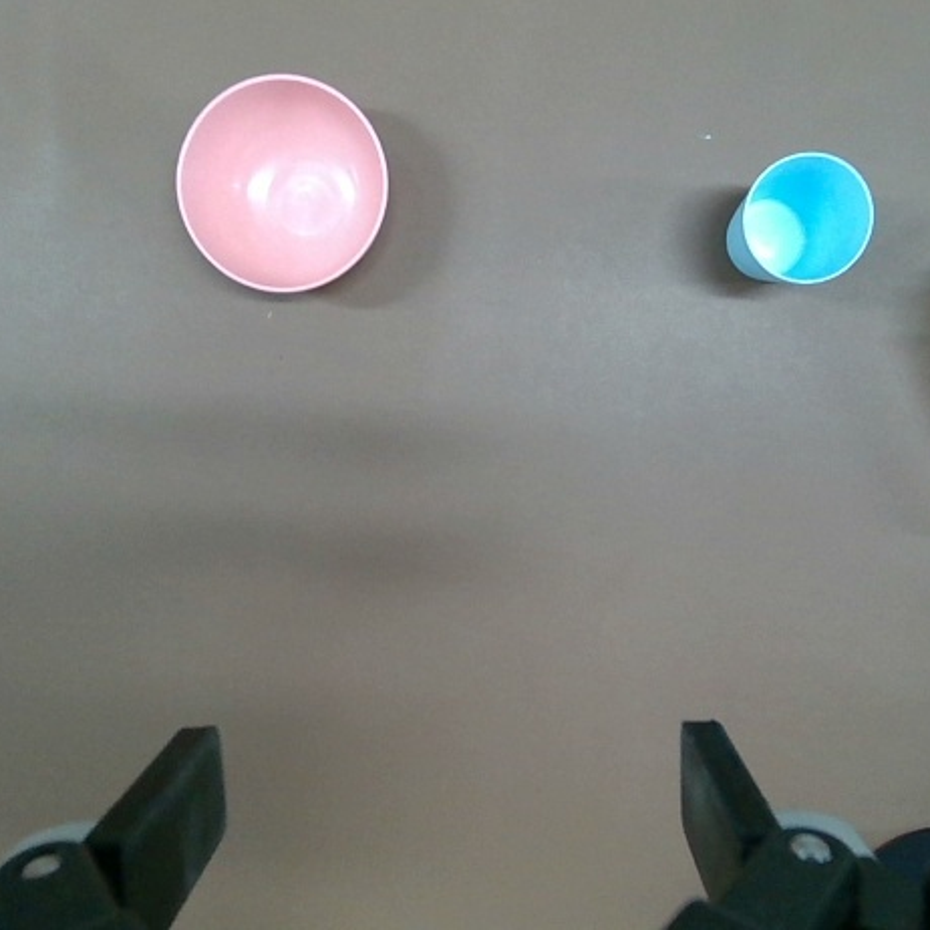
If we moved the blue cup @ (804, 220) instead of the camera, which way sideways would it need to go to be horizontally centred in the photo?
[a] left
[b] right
a
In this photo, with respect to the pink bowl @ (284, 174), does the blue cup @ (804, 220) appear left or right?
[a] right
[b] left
a
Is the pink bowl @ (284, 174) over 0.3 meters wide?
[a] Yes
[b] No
b
